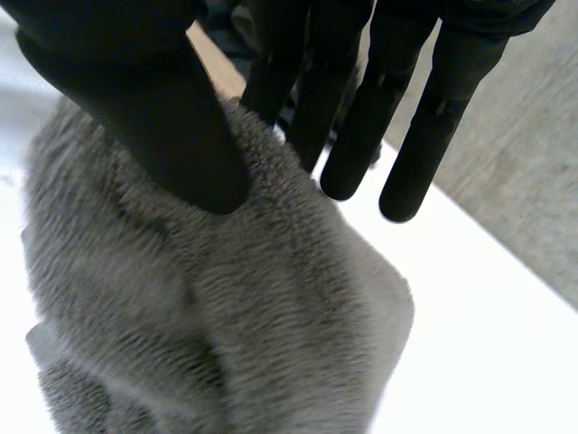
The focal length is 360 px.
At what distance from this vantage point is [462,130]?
641 millimetres

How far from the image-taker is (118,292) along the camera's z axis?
0.289ft

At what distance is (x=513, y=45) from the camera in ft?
1.86
